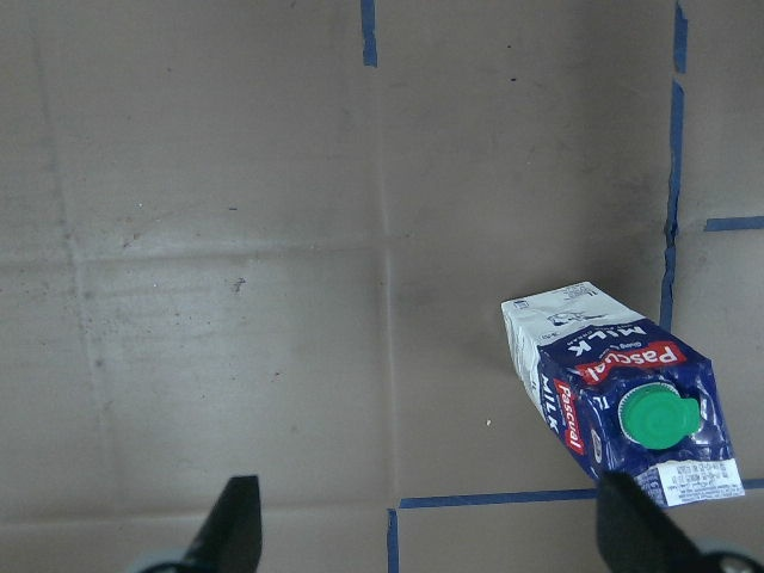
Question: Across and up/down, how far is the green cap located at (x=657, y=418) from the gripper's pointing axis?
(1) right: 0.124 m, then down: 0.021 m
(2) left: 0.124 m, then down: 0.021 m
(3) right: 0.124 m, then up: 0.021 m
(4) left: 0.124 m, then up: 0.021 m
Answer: (1) right: 0.124 m, then down: 0.021 m

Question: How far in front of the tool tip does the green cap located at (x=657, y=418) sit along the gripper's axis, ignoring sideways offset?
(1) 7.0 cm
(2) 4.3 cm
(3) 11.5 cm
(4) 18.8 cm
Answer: (3) 11.5 cm

